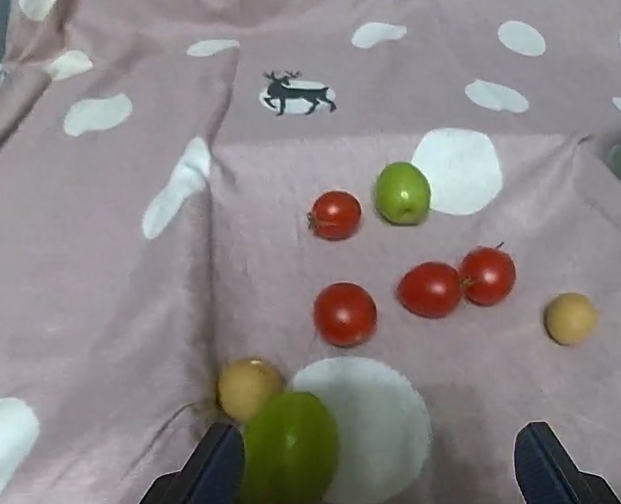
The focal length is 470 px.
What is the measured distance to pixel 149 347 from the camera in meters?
0.19

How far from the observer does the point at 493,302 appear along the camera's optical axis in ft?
0.74

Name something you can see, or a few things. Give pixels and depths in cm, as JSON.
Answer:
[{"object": "large green fruit", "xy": [289, 454], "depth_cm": 14.4}, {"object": "smaller green fruit", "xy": [403, 191], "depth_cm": 26.8}, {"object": "tan fruit", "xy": [251, 385], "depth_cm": 17.5}]

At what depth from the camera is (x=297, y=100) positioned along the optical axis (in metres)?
0.41

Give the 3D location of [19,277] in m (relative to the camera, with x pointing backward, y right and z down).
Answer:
(-0.250, -0.182, 0.010)

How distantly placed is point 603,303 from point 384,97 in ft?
0.88

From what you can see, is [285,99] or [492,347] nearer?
[492,347]

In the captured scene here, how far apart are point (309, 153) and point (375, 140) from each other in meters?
0.05

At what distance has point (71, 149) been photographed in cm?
35.1

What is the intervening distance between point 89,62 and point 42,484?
492 millimetres

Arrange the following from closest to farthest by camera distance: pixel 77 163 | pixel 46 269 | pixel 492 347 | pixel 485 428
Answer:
pixel 485 428, pixel 492 347, pixel 46 269, pixel 77 163

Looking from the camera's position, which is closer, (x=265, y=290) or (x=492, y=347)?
(x=492, y=347)

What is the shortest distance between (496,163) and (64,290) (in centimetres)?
29.3

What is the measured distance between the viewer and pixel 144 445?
0.492 ft

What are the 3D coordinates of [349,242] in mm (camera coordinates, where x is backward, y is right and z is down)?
(-269, 22, -5)

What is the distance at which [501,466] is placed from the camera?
0.17 meters

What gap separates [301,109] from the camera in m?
0.39

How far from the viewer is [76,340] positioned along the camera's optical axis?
21.8cm
